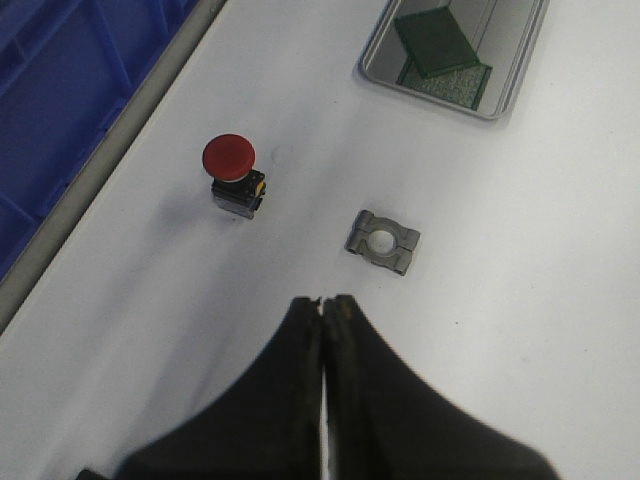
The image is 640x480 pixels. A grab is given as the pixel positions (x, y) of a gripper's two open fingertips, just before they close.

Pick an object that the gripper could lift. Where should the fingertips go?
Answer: [[367, 276], [394, 211]]

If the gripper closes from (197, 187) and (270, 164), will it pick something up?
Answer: Yes

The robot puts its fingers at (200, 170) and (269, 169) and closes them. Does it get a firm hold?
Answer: Yes

